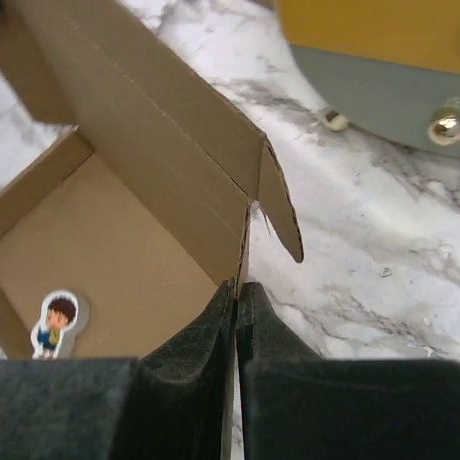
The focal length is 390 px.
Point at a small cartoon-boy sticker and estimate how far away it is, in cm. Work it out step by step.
Location: (63, 320)
Opposite edges: (39, 320), (76, 334)
Apparent size = √((76 − 39)² + (334 − 320)²) = 40 px
True size ≈ 2.6 cm
Distance from the camera = focal length × true size / apparent size = 390 × 2.6 / 40 = 25.4 cm
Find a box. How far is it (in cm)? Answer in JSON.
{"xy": [129, 216], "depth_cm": 29.9}
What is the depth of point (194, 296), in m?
0.274
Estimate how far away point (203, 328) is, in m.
0.096
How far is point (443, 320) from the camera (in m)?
0.258
